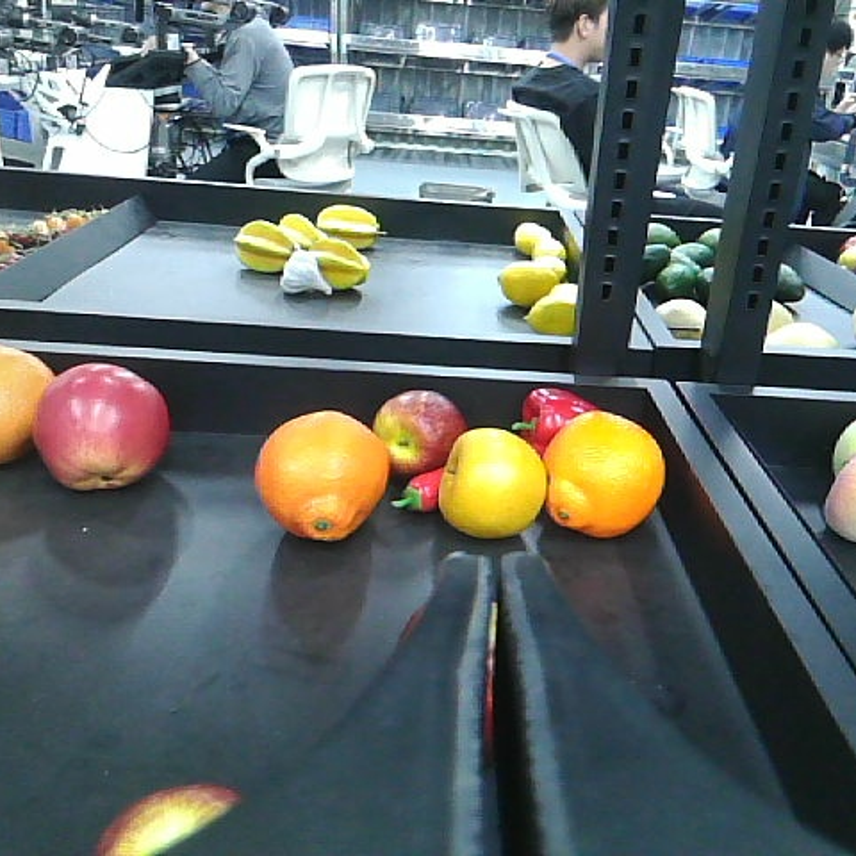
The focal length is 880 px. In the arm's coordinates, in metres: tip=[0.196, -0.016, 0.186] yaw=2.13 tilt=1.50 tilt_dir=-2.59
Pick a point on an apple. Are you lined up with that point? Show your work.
Apple: pixel (170, 819)
Going straight down, the gripper lands: below the picture
Gap right in the picture ~ -0.101 m
Gap up in the picture ~ 0.136 m
Picture right, in the arm's axes = (cos(yaw), sin(yaw)) = (cos(2.13), sin(2.13)) = (-0.531, 0.848)
Picture up, in the arm's axes = (-sin(yaw), cos(yaw)) = (-0.848, -0.531)
Move = gap right * picture right + gap up * picture up = -0.101 * (-0.531, 0.848) + 0.136 * (-0.848, -0.531) = (-0.062, -0.158) m
New position = tip + move = (0.196, -0.016) + (-0.062, -0.158) = (0.134, -0.174) m
Distance to move = sqrt((-0.062)**2 + (-0.158)**2) = 0.170 m
Lined up (within 0.02 m)? 0.170 >= 0.02, so no
